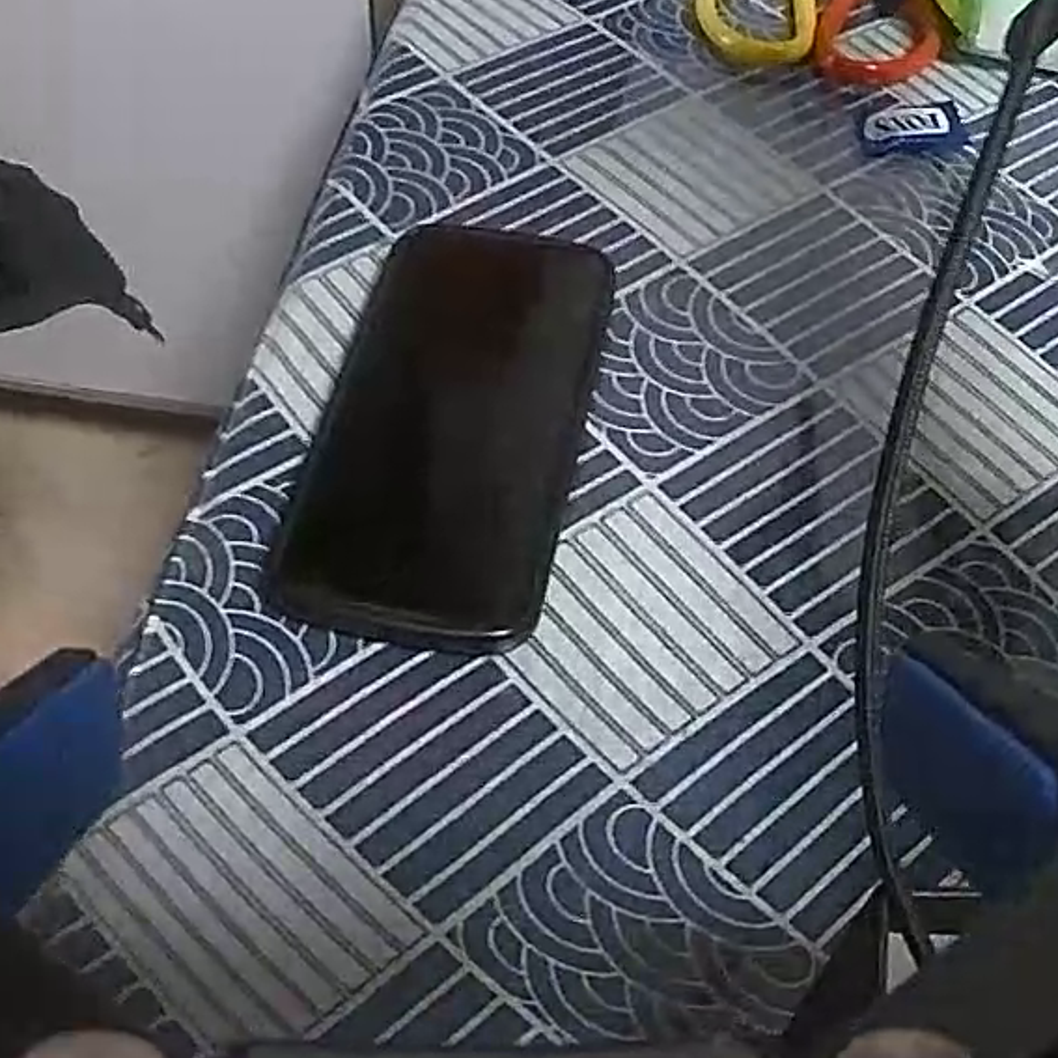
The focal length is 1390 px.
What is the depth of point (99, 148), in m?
1.102
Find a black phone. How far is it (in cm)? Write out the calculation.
Pixel: (422, 515)
Opposite edges: (326, 403), (576, 467)
Span in pixels = √((576 − 326)² + (467 − 403)²) = 258 px
Physical span ≈ 8.4 cm
Distance = focal length × physical span ÷ span in pixels = 1390 × 8.4 ÷ 258 = 45.3 cm
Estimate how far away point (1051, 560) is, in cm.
41.8
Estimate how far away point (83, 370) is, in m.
1.325
